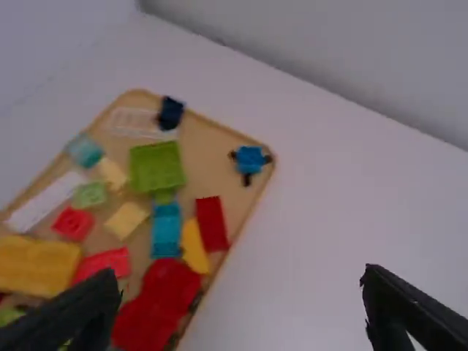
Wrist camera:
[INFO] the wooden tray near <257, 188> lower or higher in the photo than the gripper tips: higher
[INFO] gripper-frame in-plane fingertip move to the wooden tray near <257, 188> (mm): 22 right, then 110 down
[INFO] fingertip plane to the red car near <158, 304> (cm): 13
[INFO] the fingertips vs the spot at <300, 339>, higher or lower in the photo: higher
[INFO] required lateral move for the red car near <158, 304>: left
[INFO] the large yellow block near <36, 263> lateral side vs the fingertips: left
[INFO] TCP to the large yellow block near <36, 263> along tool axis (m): 0.16
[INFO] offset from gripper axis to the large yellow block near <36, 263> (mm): 220 left, then 144 down
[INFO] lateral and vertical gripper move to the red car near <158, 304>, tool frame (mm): 83 left, then 168 down
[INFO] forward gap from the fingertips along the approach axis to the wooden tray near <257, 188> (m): 0.27
